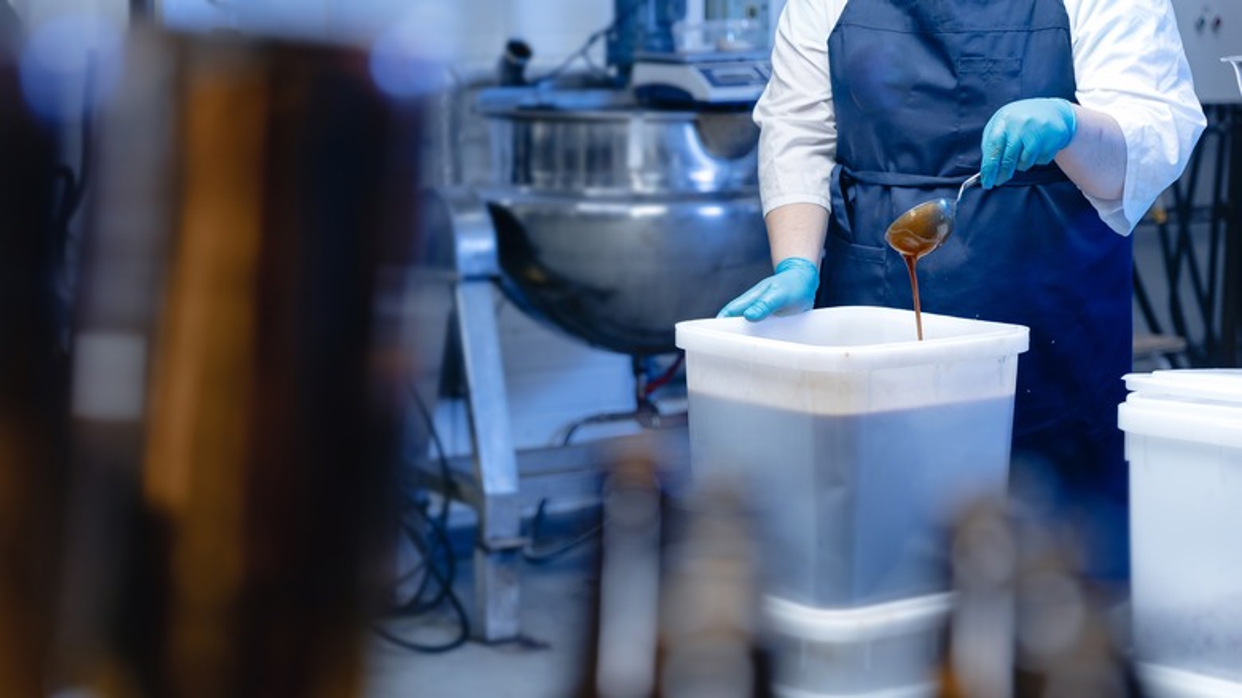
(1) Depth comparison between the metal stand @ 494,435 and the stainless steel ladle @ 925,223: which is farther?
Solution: The metal stand
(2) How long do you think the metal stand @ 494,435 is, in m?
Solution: ~0.87 m
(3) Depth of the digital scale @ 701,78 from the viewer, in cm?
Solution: ~427 cm
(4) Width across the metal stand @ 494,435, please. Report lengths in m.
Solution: ~0.51 m
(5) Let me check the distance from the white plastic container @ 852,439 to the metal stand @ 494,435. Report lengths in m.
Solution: ~2.07 m
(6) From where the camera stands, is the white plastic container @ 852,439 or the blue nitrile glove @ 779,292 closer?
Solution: The white plastic container
